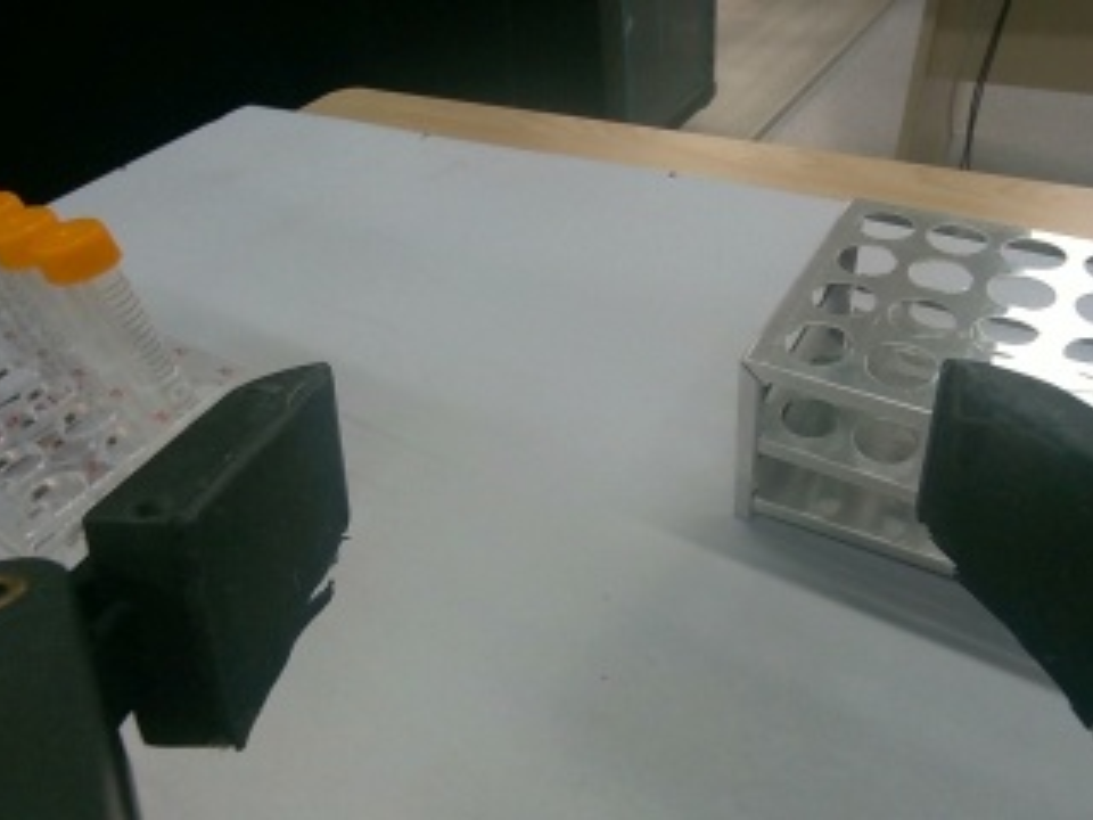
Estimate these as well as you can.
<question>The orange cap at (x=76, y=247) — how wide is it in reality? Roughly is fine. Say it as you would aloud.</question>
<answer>Two centimetres</answer>
